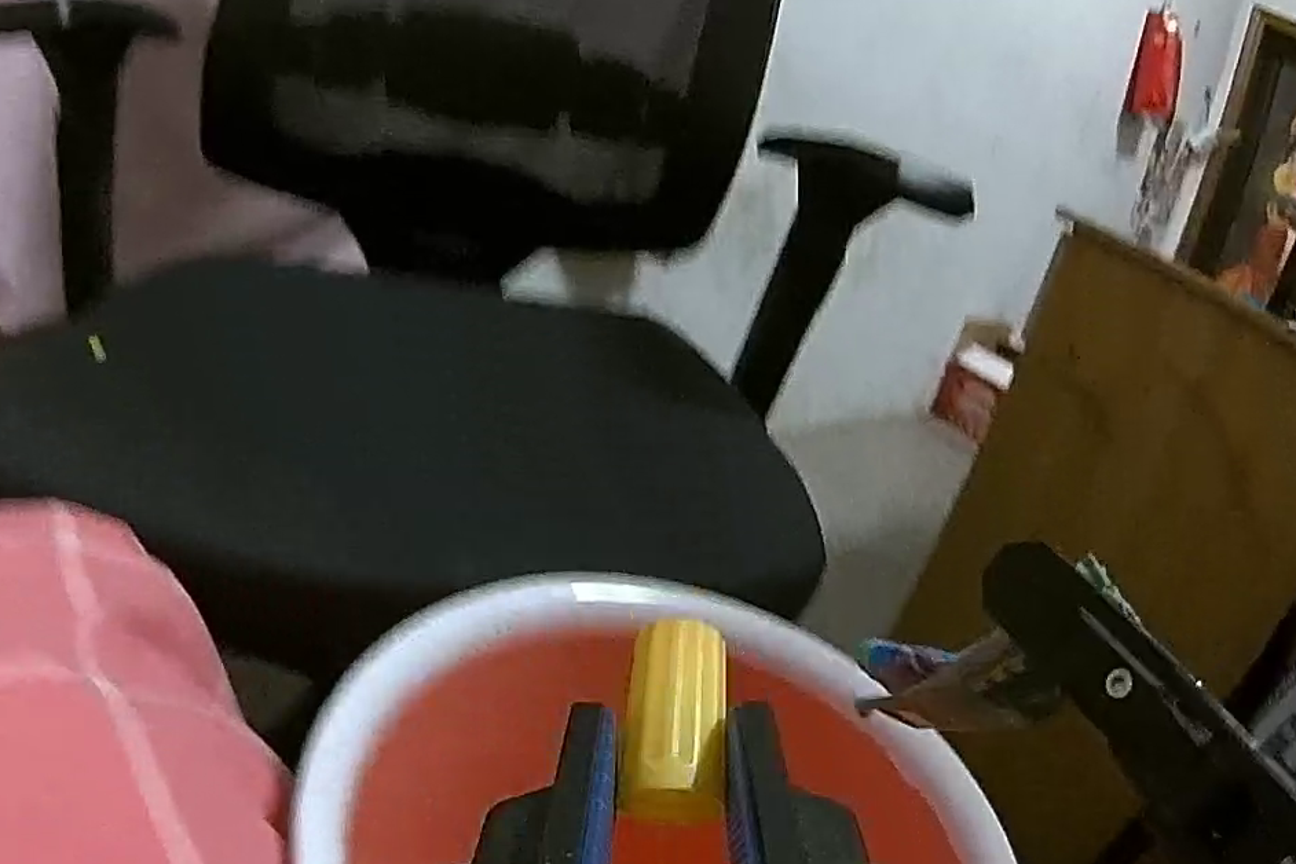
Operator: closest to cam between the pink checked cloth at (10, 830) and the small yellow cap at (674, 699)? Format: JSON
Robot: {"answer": "small yellow cap"}
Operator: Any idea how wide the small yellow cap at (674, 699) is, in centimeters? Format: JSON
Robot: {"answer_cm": 1.4}
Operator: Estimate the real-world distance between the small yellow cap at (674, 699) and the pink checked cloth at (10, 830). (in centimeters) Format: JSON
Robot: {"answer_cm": 18.1}
